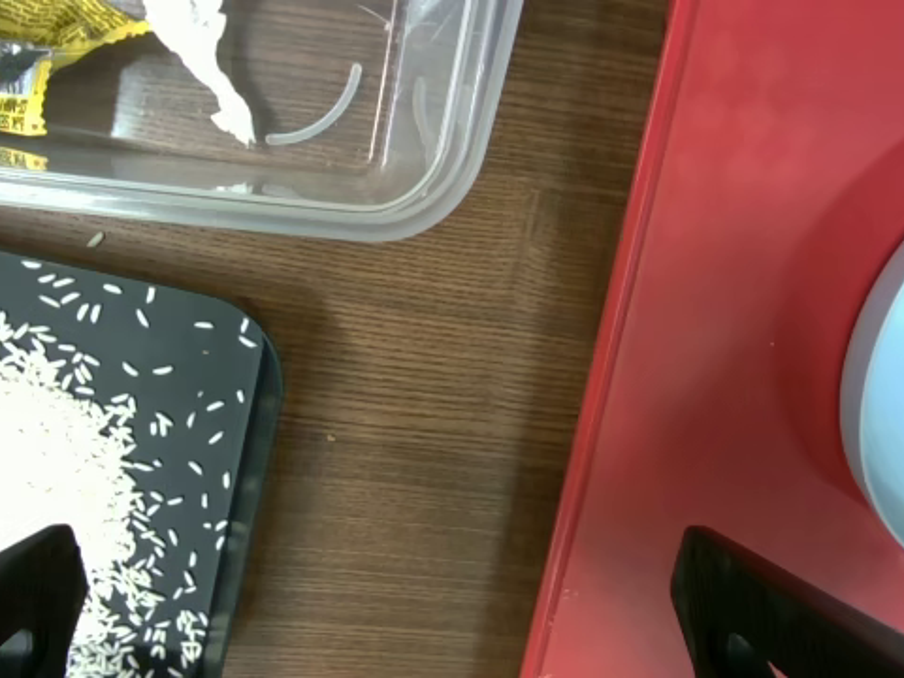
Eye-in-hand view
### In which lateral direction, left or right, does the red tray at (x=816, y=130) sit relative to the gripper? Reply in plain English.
Relative to my fingers, the red tray at (x=816, y=130) is on my right.

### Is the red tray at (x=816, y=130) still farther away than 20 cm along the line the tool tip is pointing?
No

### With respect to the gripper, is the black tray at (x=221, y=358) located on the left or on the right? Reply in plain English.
From the hand's current position, the black tray at (x=221, y=358) is to the left.

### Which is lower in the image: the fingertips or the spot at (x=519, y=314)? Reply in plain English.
The fingertips are lower in the image.

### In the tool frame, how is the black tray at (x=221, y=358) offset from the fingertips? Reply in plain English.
In the end effector's own frame, reaching the black tray at (x=221, y=358) takes a move of 5.6 cm to the left, 2.7 cm down and 11.8 cm forward.

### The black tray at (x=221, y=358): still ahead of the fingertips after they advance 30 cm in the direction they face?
No

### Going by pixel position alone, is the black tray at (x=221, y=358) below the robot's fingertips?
No.

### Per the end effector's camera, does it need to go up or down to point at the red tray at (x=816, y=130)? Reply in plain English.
In the camera picture, the jaws need to travel toward the red tray at (x=816, y=130) by going up.

